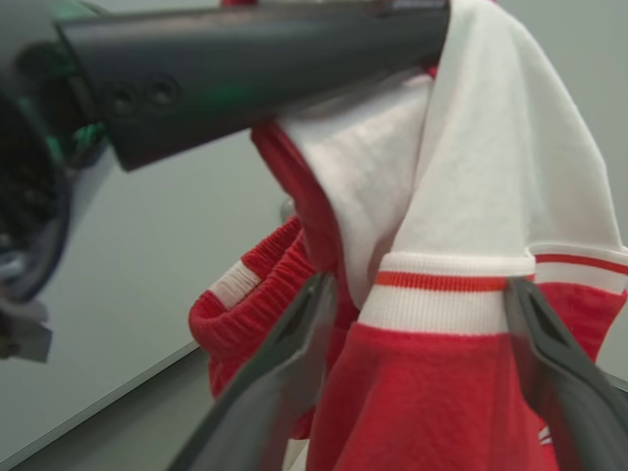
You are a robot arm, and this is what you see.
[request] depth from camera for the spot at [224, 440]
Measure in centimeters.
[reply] ~7.0 centimeters.
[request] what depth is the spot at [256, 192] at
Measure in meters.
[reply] ~0.720 meters.
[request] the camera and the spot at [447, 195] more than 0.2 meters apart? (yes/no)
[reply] No.
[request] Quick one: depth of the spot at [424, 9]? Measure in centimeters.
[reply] ~10.4 centimeters.
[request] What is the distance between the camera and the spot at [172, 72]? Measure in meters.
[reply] ~0.086 meters.
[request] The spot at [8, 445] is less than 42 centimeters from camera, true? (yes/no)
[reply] No.
